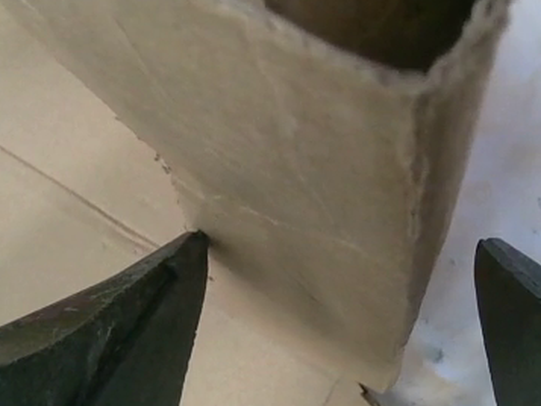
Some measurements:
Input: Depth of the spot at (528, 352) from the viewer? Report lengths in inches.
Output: 4.0 inches
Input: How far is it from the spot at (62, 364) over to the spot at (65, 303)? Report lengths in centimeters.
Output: 2.5 centimeters
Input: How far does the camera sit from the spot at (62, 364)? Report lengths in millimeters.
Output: 80 millimeters
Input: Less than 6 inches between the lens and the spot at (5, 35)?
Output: no
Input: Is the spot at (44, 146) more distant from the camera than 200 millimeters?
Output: yes
